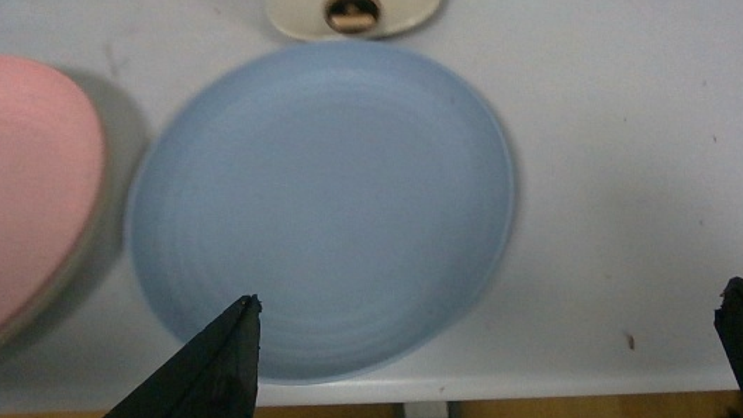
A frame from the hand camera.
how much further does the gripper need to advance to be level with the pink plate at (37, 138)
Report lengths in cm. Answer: About 27.0 cm.
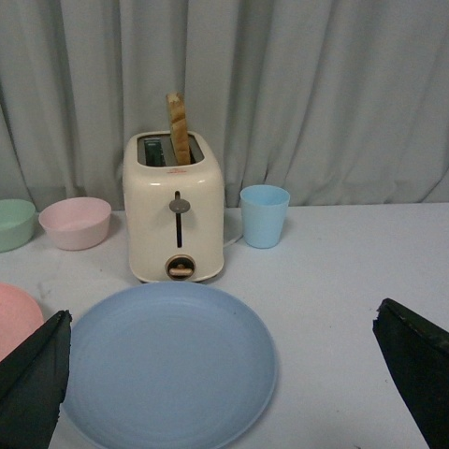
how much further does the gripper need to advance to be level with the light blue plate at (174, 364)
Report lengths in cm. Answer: About 20.3 cm.
